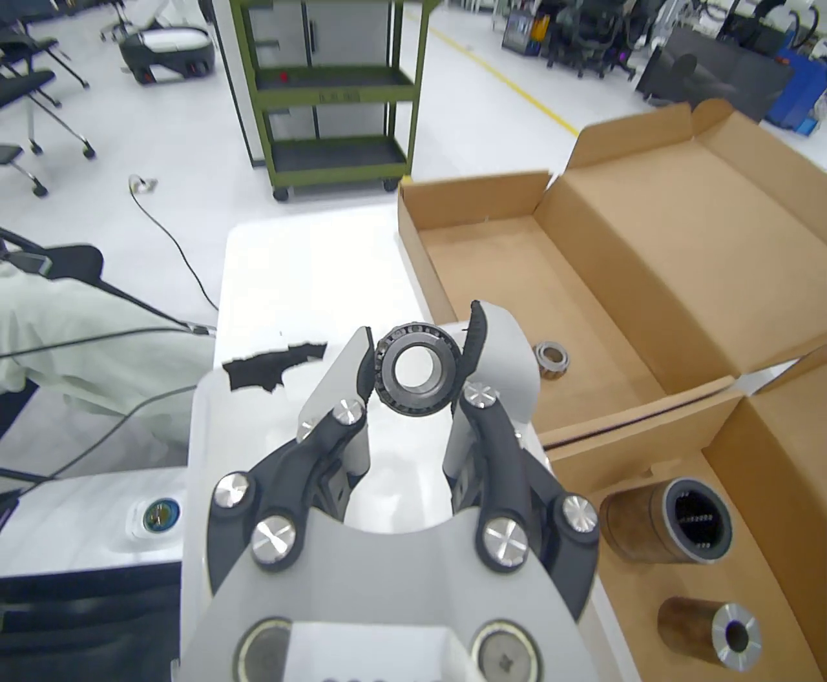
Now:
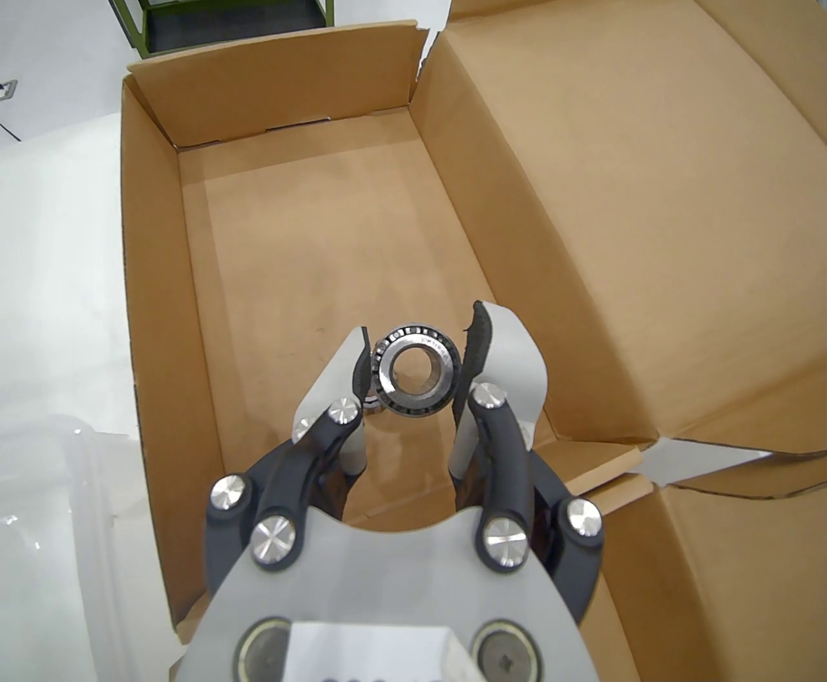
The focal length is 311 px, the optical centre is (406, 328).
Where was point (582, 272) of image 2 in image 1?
[674, 292]
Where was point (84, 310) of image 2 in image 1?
[357, 315]
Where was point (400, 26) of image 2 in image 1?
[539, 172]
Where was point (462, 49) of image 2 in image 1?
[577, 183]
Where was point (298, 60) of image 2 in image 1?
[483, 188]
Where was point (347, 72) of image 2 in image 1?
[506, 194]
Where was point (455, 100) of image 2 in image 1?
[573, 210]
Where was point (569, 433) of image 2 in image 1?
[681, 393]
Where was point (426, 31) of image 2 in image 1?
[551, 175]
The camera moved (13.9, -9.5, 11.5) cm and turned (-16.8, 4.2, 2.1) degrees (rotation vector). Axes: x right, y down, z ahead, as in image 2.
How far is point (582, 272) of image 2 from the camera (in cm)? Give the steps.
Same point in image 1: (674, 292)
Lens distortion: too large to triangulate
Estimated depth ≈ 15.9 cm
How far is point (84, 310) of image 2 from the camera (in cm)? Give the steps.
Same point in image 1: (357, 315)
Lens distortion: too large to triangulate
Estimated depth ≈ 19.8 cm
